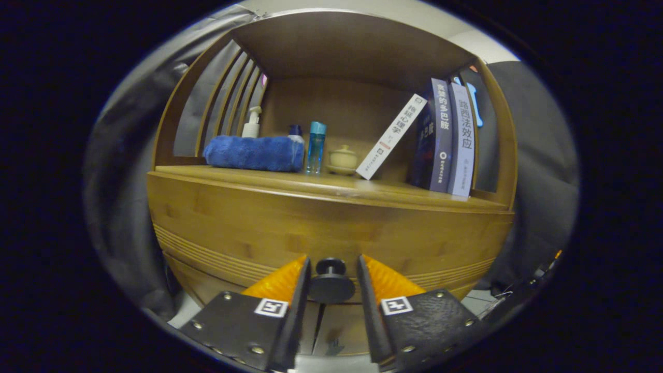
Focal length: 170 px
<question>In terms of distance to the camera, which is greater: the spot at pixel x=287, y=196 or the blue bottle near x=315, y=146? Return JSON.</question>
<answer>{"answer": "blue bottle near x=315, y=146"}</answer>
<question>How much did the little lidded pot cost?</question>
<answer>The photo can't show what the pot cost.</answer>
<question>Depth reading at the rolled blue towel near x=253, y=153 (centimeters)? Return JSON.</question>
<answer>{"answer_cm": 23.7}</answer>
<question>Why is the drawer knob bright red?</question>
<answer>It isn't red; the knob is black.</answer>
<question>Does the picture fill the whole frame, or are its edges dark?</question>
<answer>The edges are dark</answer>
<question>Based on this photo, what's the distance between the white book near x=392, y=135 and the spot at pixel x=333, y=115 (centimeters)? Return JSON.</question>
<answer>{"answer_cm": 24.1}</answer>
